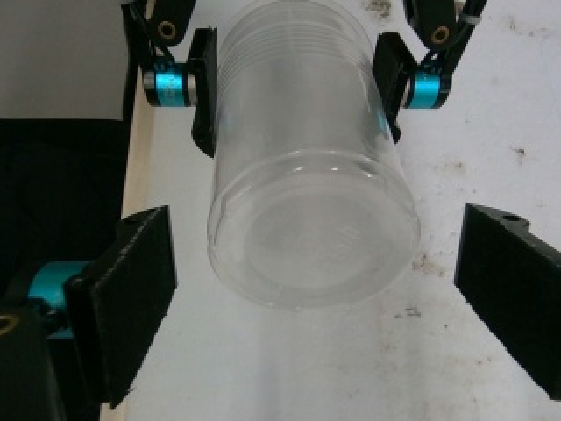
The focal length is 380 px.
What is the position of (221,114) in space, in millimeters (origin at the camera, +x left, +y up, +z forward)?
(20, 33, 133)

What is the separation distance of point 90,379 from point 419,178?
0.779 ft

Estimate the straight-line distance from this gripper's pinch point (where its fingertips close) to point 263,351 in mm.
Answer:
127

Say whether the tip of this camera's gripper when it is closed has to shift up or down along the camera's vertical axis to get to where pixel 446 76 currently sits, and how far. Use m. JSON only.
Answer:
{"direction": "up", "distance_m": 0.052}

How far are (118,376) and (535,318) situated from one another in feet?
0.27

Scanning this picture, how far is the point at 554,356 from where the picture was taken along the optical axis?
7.0 centimetres

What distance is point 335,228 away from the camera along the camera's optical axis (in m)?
0.11

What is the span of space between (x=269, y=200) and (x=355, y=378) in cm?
15.4

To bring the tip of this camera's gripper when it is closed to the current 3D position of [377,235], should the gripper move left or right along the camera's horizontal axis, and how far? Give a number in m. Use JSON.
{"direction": "right", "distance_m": 0.021}

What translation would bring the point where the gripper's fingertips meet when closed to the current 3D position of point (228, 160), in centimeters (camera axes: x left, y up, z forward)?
(2.3, 2.1, 0.1)

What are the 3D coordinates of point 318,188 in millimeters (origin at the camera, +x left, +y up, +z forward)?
(-10, 6, 100)

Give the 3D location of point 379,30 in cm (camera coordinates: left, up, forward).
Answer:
(-7.8, 14.2, 30.0)

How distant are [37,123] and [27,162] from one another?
88 mm

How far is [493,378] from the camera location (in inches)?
8.71

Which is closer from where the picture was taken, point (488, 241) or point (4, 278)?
point (488, 241)

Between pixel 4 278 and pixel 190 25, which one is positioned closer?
pixel 190 25

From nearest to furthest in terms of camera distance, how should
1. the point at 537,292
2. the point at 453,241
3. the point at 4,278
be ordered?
the point at 537,292 → the point at 453,241 → the point at 4,278

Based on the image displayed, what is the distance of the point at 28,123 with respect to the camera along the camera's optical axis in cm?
42.5

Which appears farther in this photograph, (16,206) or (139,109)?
(16,206)

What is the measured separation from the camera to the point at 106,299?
67mm

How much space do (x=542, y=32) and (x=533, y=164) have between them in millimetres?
127

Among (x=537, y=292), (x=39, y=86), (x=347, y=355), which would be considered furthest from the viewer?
(x=39, y=86)

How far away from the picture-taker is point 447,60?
12.6 cm

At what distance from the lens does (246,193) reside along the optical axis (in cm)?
10.1

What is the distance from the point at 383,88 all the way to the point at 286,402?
16.7 cm

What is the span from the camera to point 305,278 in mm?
117

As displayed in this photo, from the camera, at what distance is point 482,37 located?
0.31 metres
